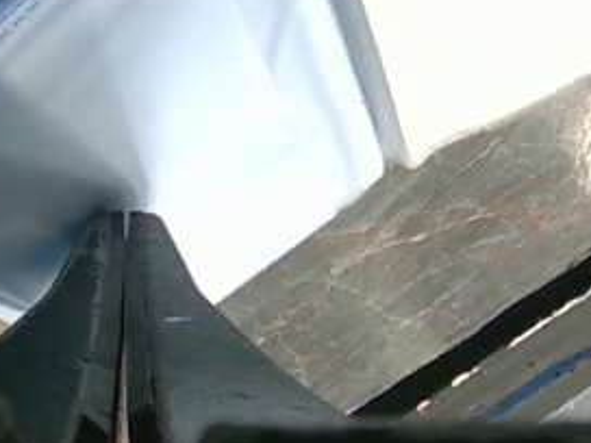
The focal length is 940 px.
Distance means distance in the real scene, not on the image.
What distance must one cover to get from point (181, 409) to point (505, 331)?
0.896 feet

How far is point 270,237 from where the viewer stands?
0.18m

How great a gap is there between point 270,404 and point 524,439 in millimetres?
47

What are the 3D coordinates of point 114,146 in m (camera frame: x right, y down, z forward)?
(-0.026, -0.011, 0.132)

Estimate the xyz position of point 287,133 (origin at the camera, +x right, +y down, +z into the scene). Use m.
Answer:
(-0.002, -0.015, 0.155)

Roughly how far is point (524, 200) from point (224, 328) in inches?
6.80

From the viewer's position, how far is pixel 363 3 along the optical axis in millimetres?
143

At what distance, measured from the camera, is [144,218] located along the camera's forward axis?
13.8cm

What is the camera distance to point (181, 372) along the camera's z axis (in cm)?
8.6

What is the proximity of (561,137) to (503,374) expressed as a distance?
0.15m

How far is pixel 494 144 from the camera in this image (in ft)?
0.73

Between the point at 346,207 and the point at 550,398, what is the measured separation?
0.883ft

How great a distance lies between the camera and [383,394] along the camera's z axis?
323 mm

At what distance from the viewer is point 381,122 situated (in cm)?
17.1

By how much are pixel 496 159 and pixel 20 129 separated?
0.14 m

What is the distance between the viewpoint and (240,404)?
0.260 feet

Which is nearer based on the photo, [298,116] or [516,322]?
[298,116]

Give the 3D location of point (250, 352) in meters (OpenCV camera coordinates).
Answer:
(-0.005, 0.012, 0.093)

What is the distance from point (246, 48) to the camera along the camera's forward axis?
5.26 inches
